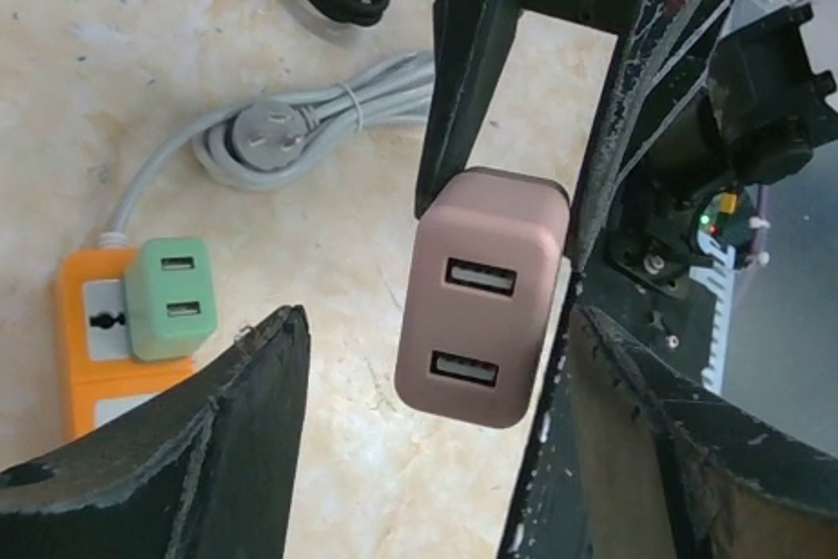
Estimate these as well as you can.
Choose right or left: which side of the orange power strip is the gripper on in the image?
A) left B) right
B
Would the gripper's fingertips need to travel more than 9 centimeters in a straight line to reach the green plug?
A) Yes B) No
A
Choose up or down. In the frame, which way is the orange power strip from the green plug?
A) up B) down
B
